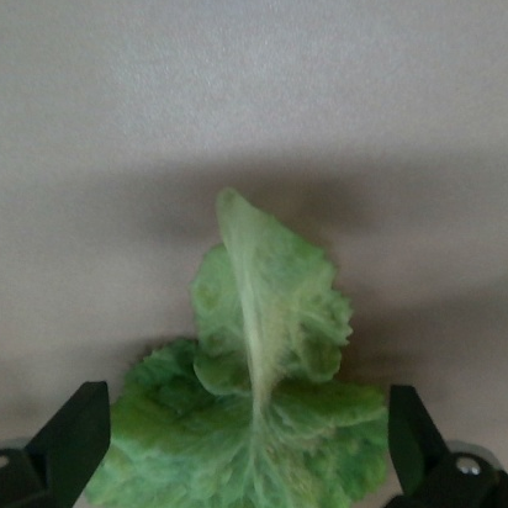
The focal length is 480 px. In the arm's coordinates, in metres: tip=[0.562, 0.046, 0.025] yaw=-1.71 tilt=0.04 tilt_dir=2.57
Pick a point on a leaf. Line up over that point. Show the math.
Leaf: at (258, 407)
Going straight down, the gripper lands at: (256, 382)
Offset right in the image ≈ 0.000 m
Offset up in the image ≈ -0.010 m
Image right, in the arm's axes = (cos(yaw), sin(yaw)) = (cos(-1.71), sin(-1.71)) = (-0.139, -0.990)
Image up, in the arm's axes = (-sin(yaw), cos(yaw)) = (0.990, -0.139)
Move = offset right × image right + offset up × image up = 0.000 × (-0.139, -0.990) + (-0.010) × (0.990, -0.139) = (-0.010, 0.001) m
Target = tip + move = (0.562, 0.046) + (-0.010, 0.001) = (0.552, 0.047) m
Distance to move = √((-0.010)² + 0.001²) = 0.010 m
Lined up before the move (within 0.02 m)? 0.010 < 0.02, so yes
